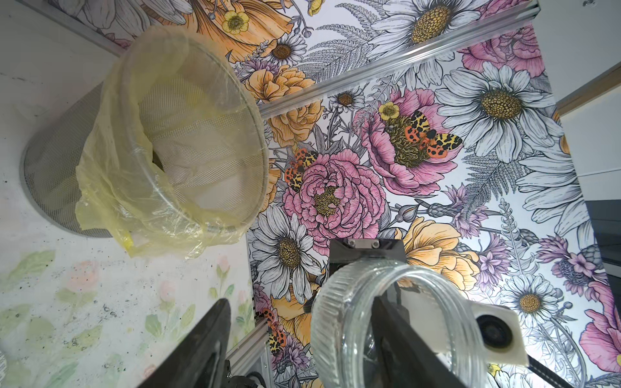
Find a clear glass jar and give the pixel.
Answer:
(328, 322)

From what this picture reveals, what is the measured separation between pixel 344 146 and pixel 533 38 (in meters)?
0.574

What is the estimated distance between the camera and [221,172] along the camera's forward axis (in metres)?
0.416

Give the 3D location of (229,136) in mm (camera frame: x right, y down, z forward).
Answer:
(-145, -94, 426)

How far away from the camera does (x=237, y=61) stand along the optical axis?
0.615 m

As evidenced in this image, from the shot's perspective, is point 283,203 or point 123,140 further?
point 283,203

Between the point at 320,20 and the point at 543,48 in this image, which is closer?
the point at 320,20

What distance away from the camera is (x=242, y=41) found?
55.4 cm

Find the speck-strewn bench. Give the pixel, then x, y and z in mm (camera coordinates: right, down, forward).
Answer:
[67, 285], at (-371, 145, 341)

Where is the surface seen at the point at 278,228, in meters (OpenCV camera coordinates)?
(-0.096, 0.145, 0.827)

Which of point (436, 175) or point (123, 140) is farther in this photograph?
point (436, 175)

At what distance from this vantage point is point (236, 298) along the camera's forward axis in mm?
681

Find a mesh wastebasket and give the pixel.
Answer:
(50, 175)

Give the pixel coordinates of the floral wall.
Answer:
(470, 168)

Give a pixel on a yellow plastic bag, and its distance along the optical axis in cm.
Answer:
[111, 188], 19.6 cm

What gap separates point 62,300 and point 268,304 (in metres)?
0.593

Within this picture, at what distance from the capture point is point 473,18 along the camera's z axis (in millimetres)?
606

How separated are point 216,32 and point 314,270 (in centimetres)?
70.8

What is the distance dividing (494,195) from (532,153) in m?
0.137

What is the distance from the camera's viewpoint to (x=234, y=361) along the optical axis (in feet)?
1.965

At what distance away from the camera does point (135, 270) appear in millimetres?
433

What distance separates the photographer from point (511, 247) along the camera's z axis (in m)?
0.579
